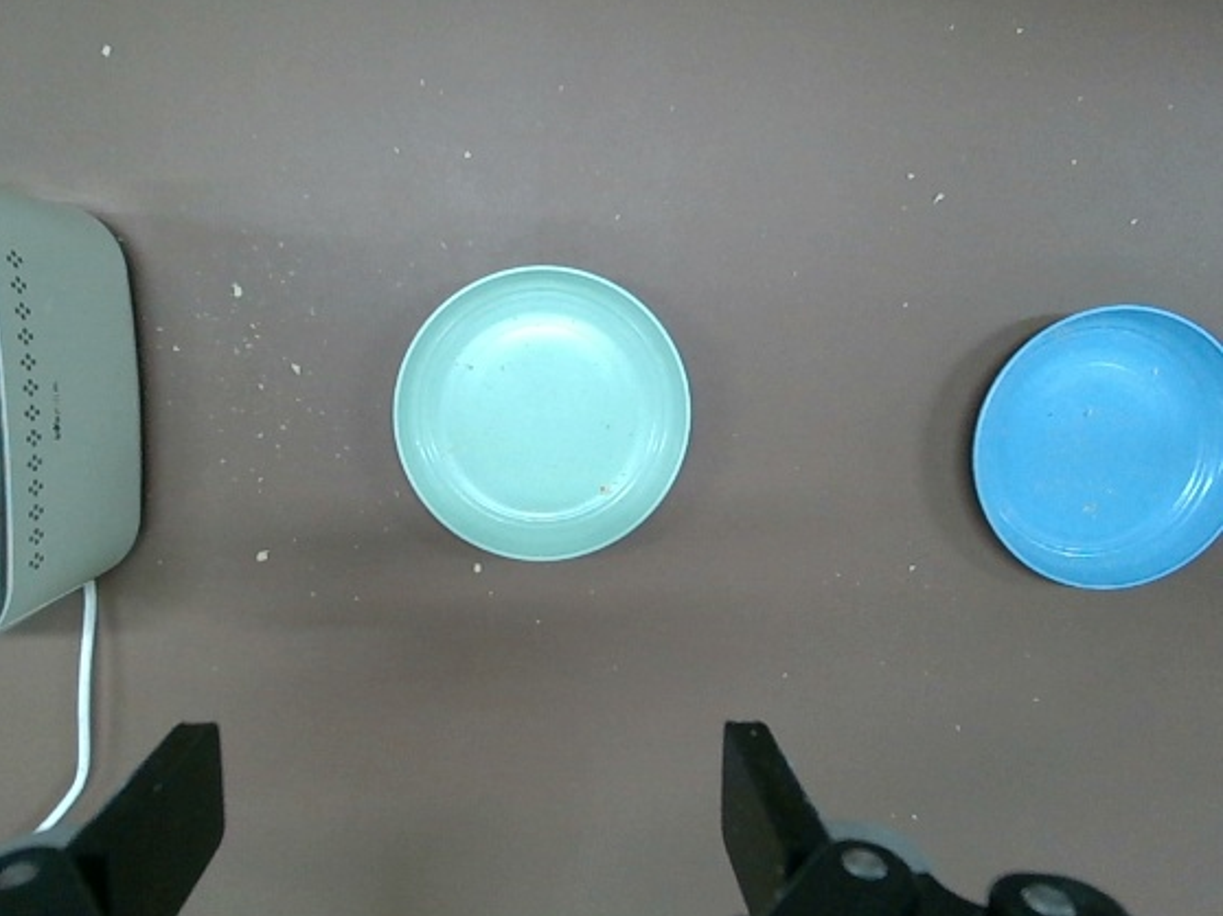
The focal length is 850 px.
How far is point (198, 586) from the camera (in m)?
0.596
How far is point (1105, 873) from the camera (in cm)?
63.3
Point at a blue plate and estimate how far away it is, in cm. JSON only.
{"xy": [1099, 437], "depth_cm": 58.9}
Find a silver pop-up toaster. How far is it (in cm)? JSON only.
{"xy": [7, 283], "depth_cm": 42.1}
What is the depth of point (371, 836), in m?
0.618
